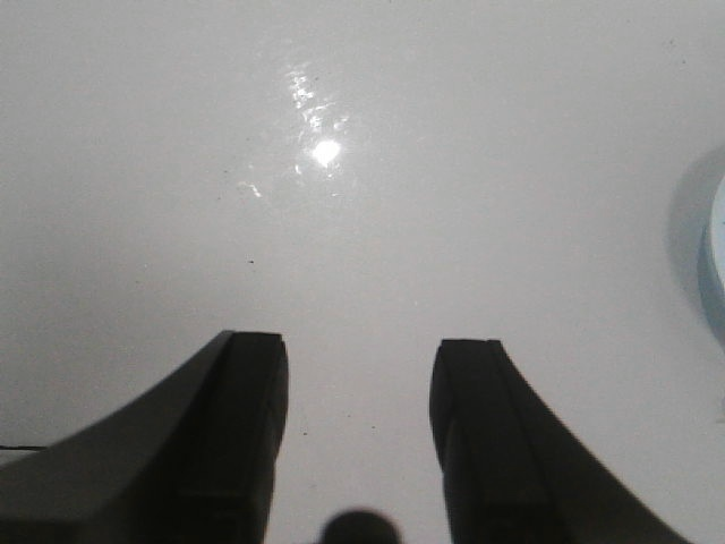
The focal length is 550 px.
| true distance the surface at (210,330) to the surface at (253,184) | 10.4 cm. |
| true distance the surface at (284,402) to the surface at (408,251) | 26.2 cm. |
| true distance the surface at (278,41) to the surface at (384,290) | 21.2 cm. |
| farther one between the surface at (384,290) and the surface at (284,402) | The surface at (384,290). |
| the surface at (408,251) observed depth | 37.0 cm. |
